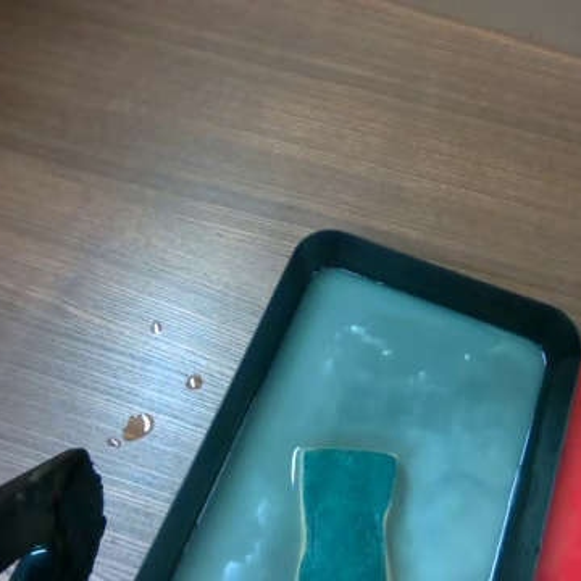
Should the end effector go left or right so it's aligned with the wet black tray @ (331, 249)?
Left
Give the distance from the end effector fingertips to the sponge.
20.7 centimetres
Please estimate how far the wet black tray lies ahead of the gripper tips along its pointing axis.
26.0 centimetres
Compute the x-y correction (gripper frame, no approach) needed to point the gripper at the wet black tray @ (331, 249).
2.0 centimetres to the left and 5.8 centimetres down
